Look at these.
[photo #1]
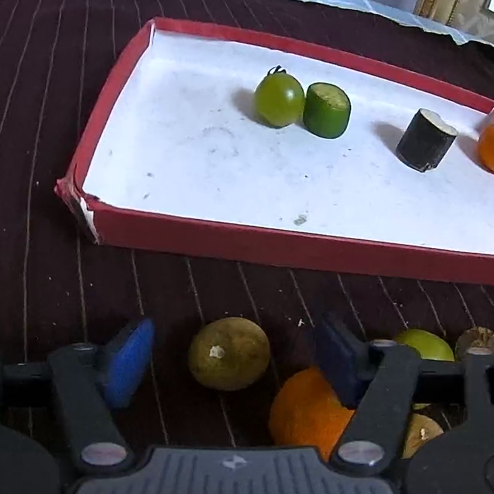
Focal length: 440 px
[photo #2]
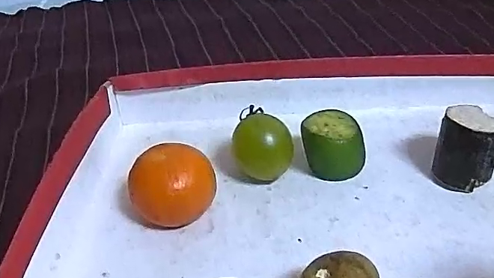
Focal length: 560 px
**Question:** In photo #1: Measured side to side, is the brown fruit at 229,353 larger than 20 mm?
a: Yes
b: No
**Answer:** a

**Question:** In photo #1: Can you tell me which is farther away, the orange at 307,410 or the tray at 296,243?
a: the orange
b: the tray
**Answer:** b

